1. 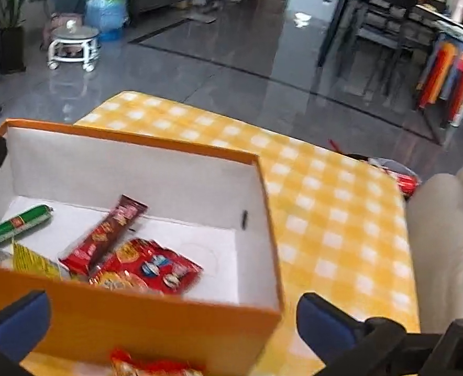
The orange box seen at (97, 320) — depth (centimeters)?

about 26.2 centimeters

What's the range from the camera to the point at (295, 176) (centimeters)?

about 63.8 centimeters

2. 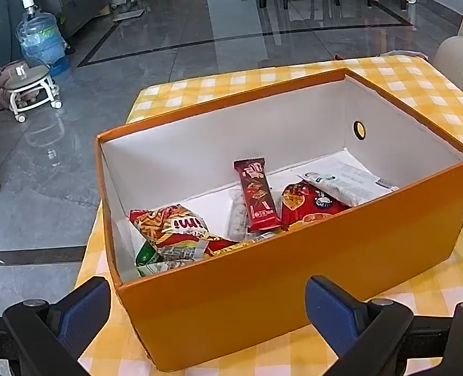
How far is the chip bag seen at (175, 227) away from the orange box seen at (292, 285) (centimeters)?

about 11.2 centimeters

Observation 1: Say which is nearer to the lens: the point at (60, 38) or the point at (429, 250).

the point at (429, 250)

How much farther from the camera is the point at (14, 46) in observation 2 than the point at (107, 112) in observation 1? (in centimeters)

158.6 centimeters

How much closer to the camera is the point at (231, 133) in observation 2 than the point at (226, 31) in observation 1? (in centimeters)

264.2 centimeters

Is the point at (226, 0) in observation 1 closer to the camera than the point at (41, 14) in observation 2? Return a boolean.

false

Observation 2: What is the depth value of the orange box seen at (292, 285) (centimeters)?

about 28.1 centimeters

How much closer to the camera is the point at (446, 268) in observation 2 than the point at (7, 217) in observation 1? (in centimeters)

7.4 centimeters

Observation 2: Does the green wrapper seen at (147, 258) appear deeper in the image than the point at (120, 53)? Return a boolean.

false

